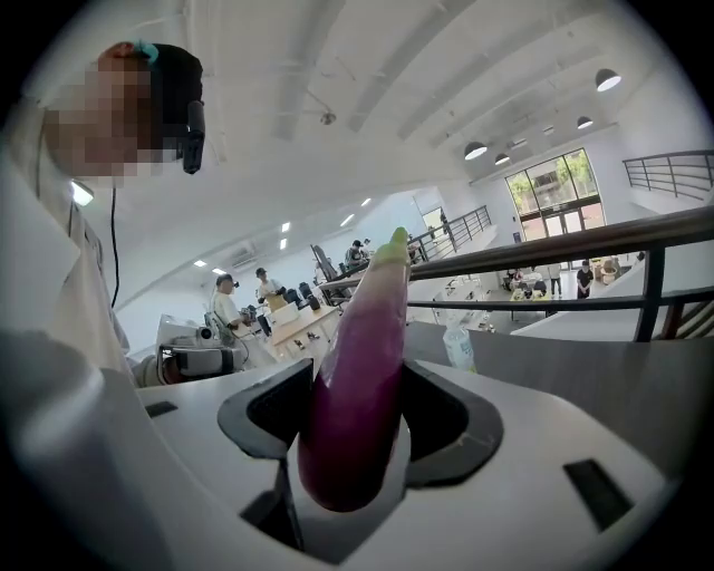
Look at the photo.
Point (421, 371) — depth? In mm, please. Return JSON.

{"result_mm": 82}

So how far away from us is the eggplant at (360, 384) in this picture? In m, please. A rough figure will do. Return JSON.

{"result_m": 0.08}

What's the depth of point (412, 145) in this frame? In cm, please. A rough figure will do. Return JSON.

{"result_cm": 372}

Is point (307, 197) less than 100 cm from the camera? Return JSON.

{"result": false}

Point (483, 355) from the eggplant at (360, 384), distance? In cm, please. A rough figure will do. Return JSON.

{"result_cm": 58}

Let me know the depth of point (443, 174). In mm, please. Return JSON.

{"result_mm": 4280}

